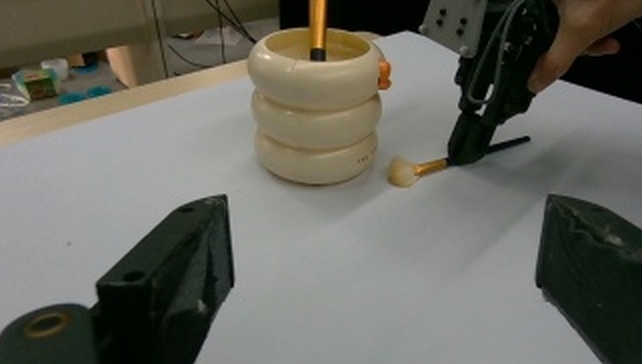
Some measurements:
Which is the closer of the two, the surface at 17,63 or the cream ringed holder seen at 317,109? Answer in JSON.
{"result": "cream ringed holder seen at 317,109"}
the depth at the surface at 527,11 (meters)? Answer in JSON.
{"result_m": 0.280}
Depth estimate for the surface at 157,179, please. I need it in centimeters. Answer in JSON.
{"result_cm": 35.2}
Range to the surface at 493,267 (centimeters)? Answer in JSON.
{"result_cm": 27.5}
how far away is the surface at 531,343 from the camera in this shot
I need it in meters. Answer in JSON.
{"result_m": 0.229}
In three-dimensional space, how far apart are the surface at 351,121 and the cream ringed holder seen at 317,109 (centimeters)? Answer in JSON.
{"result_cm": 2.7}
